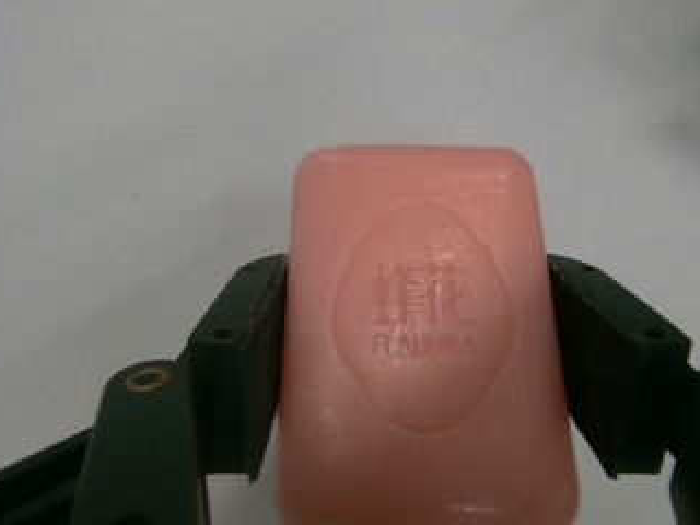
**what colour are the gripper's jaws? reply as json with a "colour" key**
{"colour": "dark green"}

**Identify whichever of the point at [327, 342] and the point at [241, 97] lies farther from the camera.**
the point at [241, 97]

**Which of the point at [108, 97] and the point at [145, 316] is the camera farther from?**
the point at [108, 97]

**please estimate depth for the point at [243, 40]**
18.1 cm

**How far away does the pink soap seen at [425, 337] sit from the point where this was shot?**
7.6 cm

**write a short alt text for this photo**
a pink bar of soap with stamped lettering sits between two dark gripper jaws.

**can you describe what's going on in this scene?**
a gripper has its two dark jaws on either side of a pink, rounded bar of soap. the soap has a scalloped oval pressed into it with characters and lettering inside. behind it is a plain, pale grey surface.

